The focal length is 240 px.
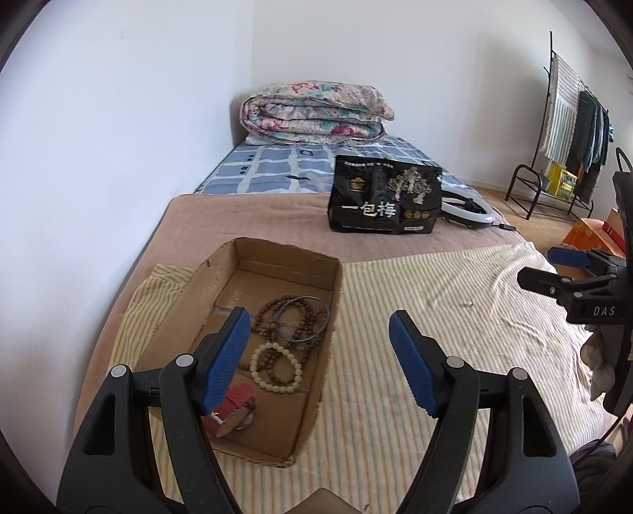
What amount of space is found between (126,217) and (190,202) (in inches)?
7.57

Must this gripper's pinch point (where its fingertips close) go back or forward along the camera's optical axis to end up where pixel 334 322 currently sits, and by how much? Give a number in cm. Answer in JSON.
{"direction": "forward", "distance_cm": 11.6}

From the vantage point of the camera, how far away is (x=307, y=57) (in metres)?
1.188

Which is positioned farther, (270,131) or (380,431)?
(270,131)

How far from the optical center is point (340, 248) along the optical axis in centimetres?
44.8

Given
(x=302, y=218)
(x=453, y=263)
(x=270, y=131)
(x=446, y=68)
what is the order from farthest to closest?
(x=446, y=68), (x=270, y=131), (x=302, y=218), (x=453, y=263)

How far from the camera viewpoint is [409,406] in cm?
22.1

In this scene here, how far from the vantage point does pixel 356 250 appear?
0.446 meters

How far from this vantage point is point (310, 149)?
104.1 centimetres

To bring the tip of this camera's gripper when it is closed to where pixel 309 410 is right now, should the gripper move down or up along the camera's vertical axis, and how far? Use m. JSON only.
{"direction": "down", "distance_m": 0.117}

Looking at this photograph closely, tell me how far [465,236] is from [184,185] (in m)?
0.759

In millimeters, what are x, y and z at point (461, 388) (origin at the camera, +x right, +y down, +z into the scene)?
(45, 44, 58)

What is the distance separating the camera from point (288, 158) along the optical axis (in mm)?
902

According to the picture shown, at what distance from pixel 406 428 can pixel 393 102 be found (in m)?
1.754

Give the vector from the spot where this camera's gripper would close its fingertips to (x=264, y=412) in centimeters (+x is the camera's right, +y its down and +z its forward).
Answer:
(-5.5, 13.5, 7.8)

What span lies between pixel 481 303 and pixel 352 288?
0.231 meters

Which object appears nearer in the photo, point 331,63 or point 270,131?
point 270,131

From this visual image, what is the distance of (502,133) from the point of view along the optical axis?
1.496 metres

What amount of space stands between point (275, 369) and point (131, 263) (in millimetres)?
353

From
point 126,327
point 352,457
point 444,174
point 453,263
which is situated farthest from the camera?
point 444,174

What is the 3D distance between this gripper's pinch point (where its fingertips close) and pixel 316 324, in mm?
183

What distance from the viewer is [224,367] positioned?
0.079 metres

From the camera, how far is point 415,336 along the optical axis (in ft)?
0.286

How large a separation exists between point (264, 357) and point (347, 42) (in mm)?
1708

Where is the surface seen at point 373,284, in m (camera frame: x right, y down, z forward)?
(0.088, 0.055, 0.375)

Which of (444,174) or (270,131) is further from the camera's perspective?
(270,131)

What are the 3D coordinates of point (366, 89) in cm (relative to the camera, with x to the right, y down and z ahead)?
(23.6, -76.9, 97.0)
